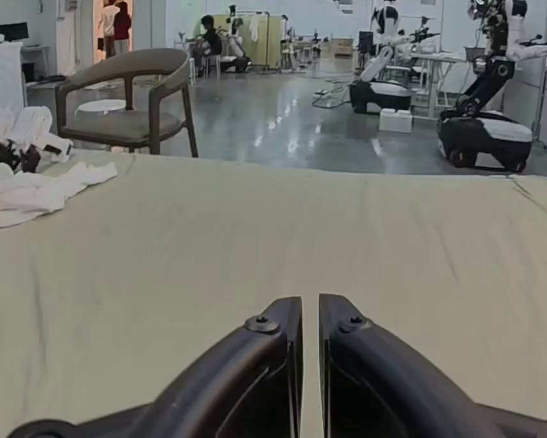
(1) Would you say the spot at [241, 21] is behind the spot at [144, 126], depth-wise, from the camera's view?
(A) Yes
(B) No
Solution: A
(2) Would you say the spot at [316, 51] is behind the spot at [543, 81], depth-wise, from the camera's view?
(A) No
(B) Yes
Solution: B
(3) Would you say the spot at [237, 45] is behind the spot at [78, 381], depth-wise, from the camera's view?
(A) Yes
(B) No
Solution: A
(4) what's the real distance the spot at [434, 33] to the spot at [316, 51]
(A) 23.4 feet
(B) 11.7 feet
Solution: B
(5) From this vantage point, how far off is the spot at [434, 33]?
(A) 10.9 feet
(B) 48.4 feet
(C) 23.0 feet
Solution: A
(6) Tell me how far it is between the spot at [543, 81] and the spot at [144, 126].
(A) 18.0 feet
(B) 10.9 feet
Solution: B
